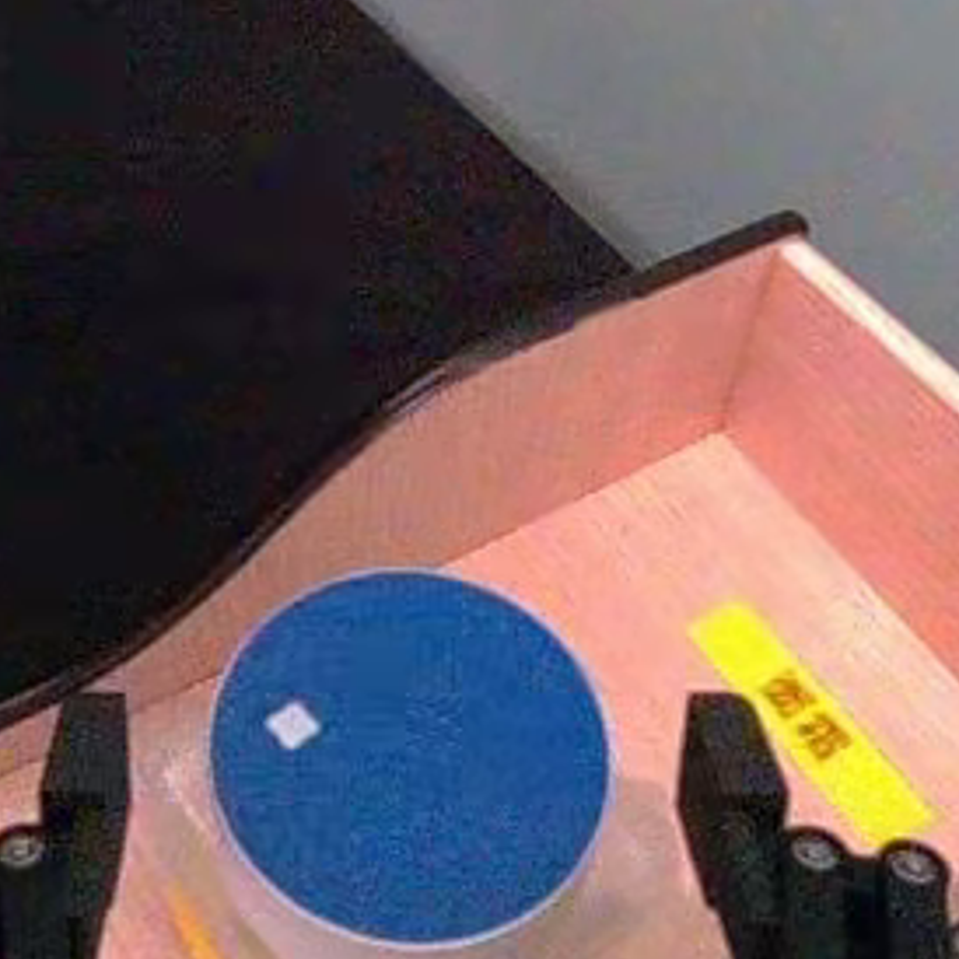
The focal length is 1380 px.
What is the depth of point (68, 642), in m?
0.346
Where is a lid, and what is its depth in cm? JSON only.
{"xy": [404, 754], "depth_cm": 17.7}
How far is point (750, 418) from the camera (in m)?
0.278
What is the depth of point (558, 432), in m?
0.256
